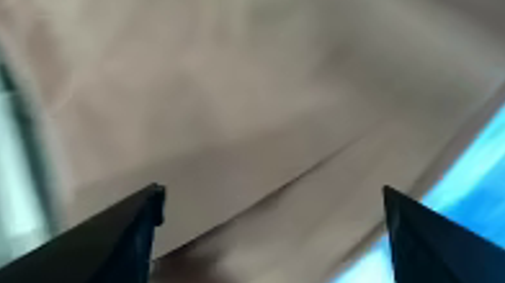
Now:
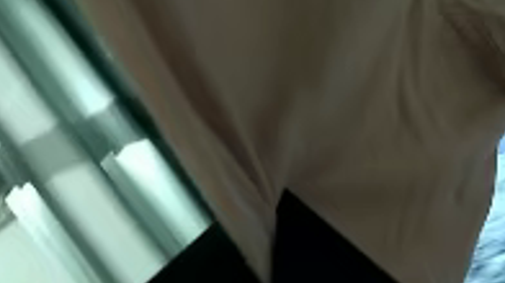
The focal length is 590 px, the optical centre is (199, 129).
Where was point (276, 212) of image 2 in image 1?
on the gripper
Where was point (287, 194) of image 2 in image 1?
on the gripper
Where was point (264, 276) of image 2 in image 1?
on the gripper
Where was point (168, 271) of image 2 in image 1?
on the gripper
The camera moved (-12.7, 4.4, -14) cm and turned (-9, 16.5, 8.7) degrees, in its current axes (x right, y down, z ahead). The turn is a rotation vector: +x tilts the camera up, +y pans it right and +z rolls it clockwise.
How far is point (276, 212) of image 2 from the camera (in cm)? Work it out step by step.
Same point in image 1: it moves with the camera, so can't triangulate
Depth ≈ 14.6 cm
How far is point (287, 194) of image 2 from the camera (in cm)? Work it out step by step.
Same point in image 1: it moves with the camera, so can't triangulate
Depth ≈ 16.0 cm
